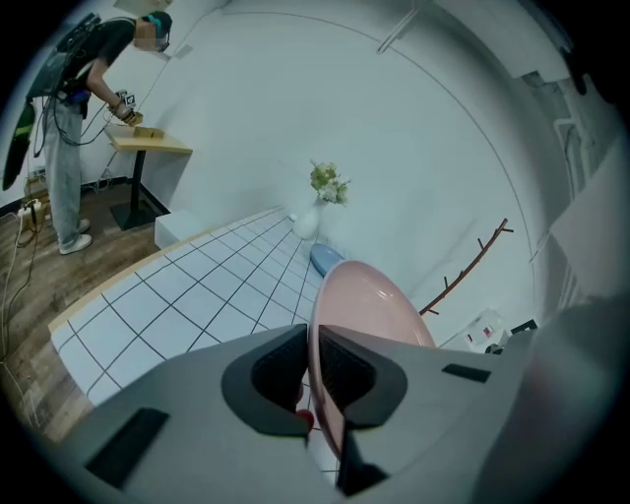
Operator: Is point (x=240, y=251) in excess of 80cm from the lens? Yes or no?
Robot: No
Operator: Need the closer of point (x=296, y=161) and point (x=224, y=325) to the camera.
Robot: Point (x=224, y=325)
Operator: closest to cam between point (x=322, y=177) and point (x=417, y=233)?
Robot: Point (x=322, y=177)
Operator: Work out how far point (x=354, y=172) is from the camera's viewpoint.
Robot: Around 79.7cm
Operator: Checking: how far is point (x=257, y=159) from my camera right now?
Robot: Around 83.6cm
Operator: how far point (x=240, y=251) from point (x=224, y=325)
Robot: Around 20.3cm
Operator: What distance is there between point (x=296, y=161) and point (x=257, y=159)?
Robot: Around 26.5cm
